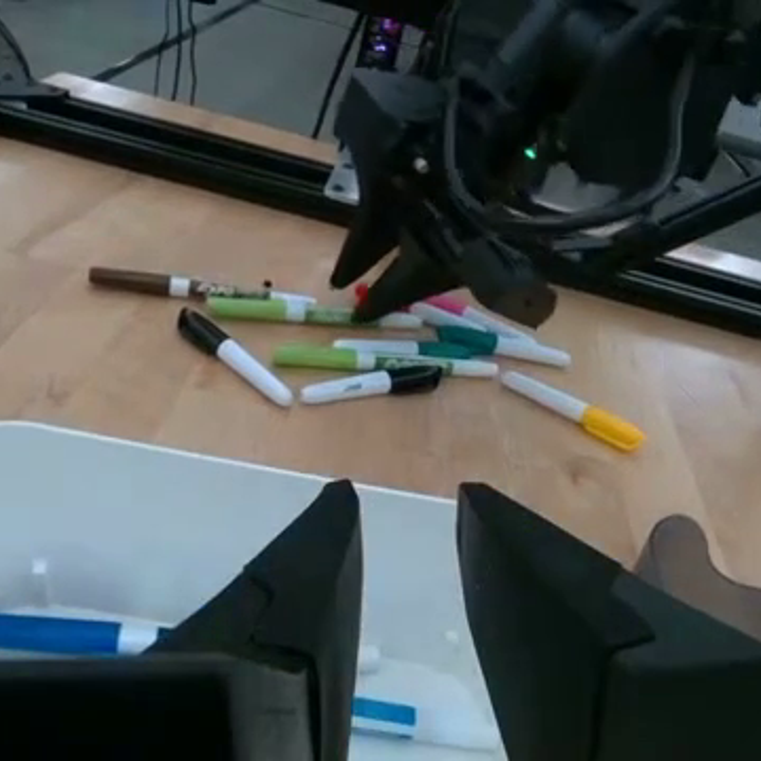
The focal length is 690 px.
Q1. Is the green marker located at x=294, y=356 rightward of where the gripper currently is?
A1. Nope

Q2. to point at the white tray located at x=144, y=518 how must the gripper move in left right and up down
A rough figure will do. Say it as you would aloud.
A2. Left seven centimetres; down six centimetres

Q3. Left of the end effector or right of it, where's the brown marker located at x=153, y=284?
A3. Left

